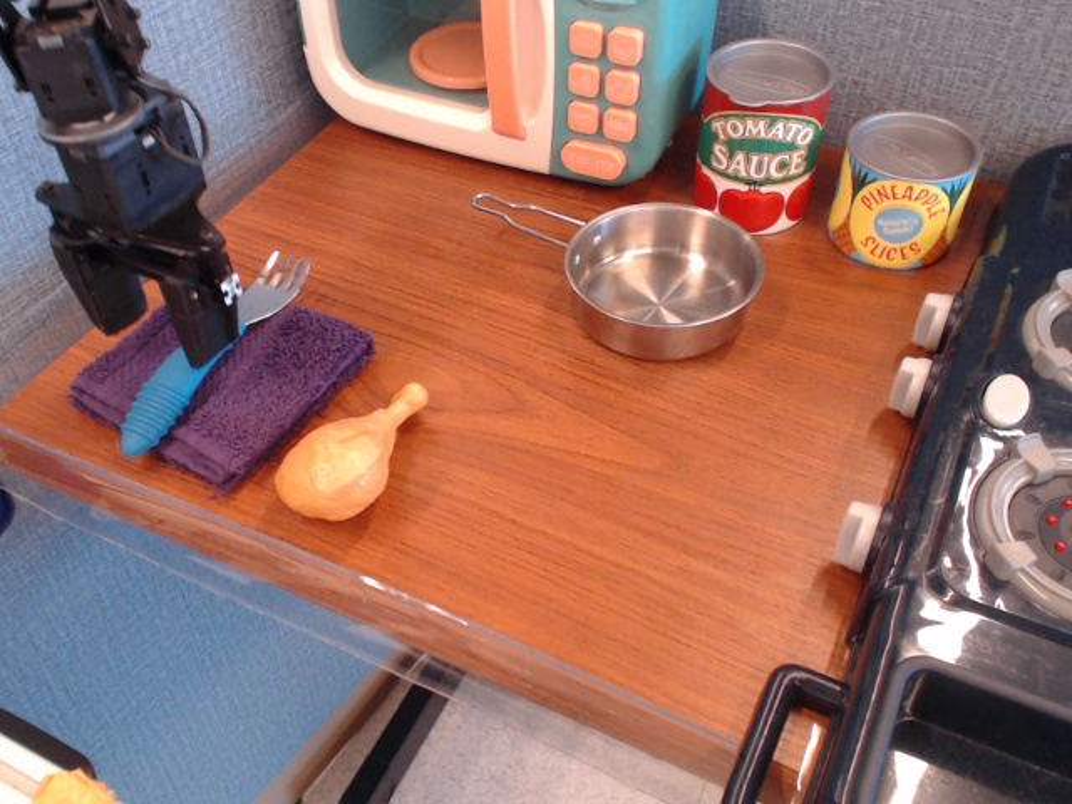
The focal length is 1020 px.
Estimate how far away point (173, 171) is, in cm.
42.2
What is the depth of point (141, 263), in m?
0.43
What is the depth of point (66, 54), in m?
0.37
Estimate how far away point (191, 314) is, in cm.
42.1
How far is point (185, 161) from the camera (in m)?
0.43
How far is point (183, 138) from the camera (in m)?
0.42
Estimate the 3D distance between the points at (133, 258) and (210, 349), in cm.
4.9
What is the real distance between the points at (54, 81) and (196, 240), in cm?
7.5
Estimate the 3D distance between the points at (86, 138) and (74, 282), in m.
0.09
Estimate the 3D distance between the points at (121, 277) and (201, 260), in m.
0.07
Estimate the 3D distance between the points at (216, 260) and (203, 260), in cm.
0.8
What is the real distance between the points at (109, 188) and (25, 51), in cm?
5.6
